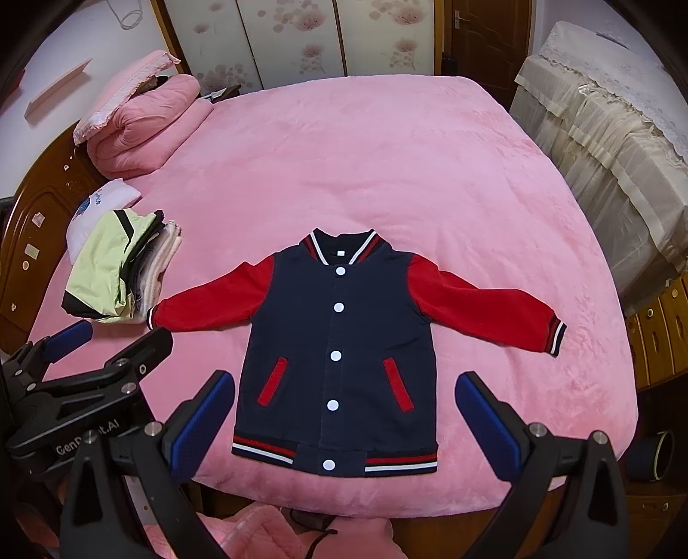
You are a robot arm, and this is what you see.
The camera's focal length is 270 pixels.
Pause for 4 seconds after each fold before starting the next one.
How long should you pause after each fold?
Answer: 4 seconds
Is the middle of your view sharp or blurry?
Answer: Fairly sharp
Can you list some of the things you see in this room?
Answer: Bed, jacket, folded clothes, rolled bedding, door
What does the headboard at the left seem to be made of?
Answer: It seems to be made of brown varnished wood.
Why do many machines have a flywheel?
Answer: A flywheel stores rotational energy, which helps keep a machine's speed steady.
So how far away from us is the small varsity-style jacket seen at (339, 357) in this picture?
Answer: about 37.7 centimetres
depth from camera for the point at (449, 215)
Answer: about 48.8 centimetres
